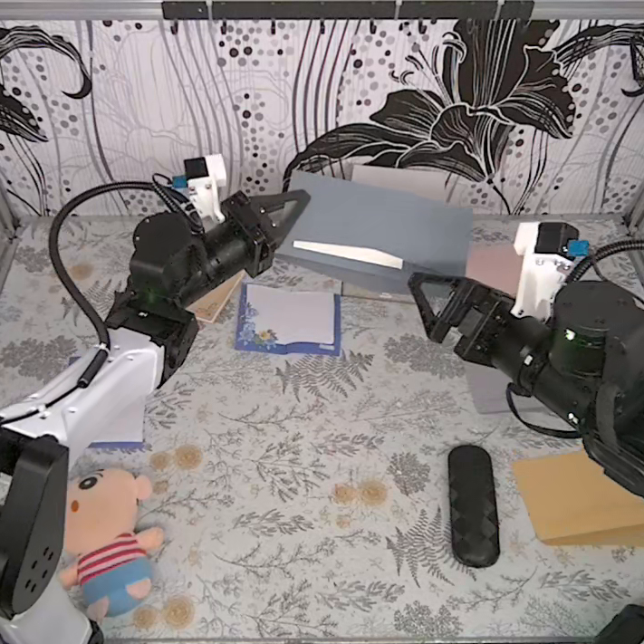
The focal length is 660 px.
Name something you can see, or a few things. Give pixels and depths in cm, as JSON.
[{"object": "black remote control", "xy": [470, 466], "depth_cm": 90.7}, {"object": "pig plush toy", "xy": [110, 571], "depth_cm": 78.1}]
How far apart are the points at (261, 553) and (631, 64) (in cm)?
88.2
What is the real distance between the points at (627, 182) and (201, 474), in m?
0.916
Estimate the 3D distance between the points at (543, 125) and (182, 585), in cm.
90.9
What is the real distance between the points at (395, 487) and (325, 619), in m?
0.194
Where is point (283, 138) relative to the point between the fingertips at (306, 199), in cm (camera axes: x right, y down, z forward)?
-3.0, -15.0, 36.4
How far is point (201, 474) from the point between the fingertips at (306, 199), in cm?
42.0
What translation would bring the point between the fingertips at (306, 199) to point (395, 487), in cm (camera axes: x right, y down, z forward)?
12.6, 38.0, 13.3
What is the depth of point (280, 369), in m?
1.031
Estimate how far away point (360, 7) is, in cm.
93.9
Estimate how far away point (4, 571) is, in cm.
45.5
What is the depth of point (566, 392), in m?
0.534
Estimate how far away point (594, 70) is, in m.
1.048
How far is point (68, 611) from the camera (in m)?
0.620
